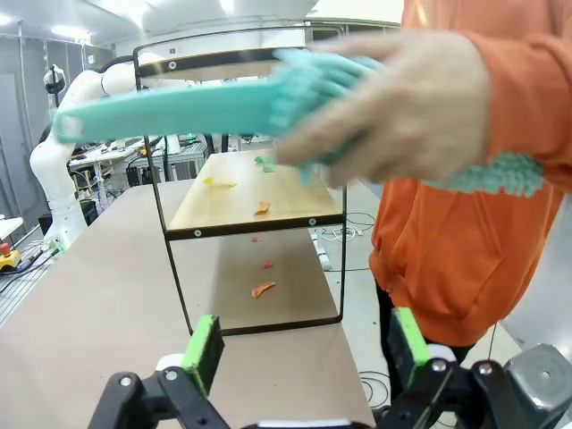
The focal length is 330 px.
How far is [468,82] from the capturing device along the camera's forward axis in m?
0.142

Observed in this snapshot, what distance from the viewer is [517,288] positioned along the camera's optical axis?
1.181 ft

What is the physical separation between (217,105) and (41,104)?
12.822ft

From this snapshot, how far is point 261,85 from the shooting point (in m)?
0.198

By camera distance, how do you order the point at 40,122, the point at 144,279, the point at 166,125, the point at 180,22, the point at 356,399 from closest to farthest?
the point at 166,125, the point at 356,399, the point at 144,279, the point at 40,122, the point at 180,22

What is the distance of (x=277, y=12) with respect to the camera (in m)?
3.519

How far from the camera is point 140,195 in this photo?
1.069m

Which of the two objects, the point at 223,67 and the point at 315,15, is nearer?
the point at 223,67

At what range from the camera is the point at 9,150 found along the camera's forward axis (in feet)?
7.953

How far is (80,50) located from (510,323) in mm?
5134

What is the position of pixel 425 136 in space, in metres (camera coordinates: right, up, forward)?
(0.076, 0.044, 0.151)

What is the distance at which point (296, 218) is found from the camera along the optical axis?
0.350m

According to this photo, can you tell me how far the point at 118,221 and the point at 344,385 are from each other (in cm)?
78.7

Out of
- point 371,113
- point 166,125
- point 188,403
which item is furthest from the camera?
point 166,125

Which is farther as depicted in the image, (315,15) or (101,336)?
(315,15)

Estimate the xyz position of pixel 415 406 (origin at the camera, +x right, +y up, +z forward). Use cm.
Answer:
(3.8, -5.0, 7.4)

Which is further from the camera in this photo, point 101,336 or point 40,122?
point 40,122

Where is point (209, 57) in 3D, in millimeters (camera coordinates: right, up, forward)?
(-70, 174, 307)

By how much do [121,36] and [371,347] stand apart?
4369 millimetres

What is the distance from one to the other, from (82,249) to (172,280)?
0.351 m

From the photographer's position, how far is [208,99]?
0.204 meters

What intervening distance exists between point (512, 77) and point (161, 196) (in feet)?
3.331

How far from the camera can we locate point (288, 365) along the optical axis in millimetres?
358
